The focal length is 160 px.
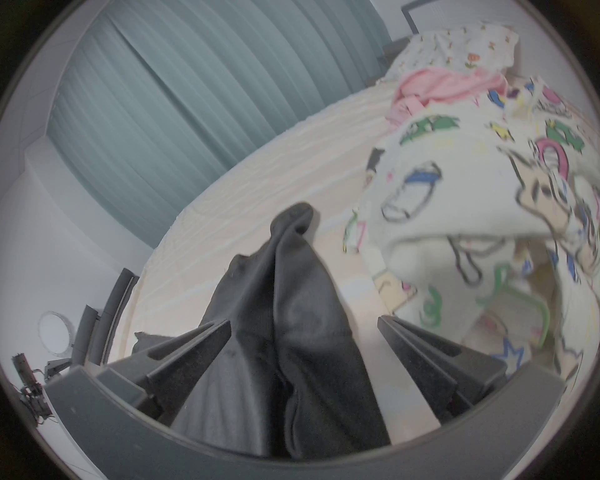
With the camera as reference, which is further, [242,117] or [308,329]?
[242,117]

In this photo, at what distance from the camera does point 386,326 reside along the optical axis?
0.08m

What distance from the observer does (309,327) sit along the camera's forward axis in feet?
0.33

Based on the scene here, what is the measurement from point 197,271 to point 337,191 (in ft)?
0.91

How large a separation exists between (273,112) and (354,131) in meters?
0.99

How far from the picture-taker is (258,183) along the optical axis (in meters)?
0.38

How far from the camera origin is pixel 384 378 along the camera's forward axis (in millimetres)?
65

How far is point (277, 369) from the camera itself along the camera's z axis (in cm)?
8.9

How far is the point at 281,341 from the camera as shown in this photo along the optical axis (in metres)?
0.10

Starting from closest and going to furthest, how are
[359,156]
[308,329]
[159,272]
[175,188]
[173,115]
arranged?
[308,329] → [359,156] → [159,272] → [173,115] → [175,188]

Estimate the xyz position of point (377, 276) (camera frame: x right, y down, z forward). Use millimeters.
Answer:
(50, 23, 96)

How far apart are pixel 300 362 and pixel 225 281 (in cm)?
12.9

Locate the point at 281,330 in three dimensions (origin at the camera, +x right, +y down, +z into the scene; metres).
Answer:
(-0.013, 0.064, 0.106)

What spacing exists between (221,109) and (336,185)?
1262mm

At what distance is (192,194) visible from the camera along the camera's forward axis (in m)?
1.35

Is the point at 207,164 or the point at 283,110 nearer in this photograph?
the point at 283,110

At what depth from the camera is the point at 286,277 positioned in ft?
0.41

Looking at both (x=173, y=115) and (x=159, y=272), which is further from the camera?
(x=173, y=115)

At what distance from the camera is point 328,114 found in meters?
0.54

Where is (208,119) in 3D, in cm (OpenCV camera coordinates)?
(-66.9, -89.5, 92.3)

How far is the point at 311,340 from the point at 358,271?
0.06 meters

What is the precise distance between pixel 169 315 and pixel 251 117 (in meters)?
1.26

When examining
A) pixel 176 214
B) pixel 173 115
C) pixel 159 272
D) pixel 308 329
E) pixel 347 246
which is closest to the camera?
pixel 308 329
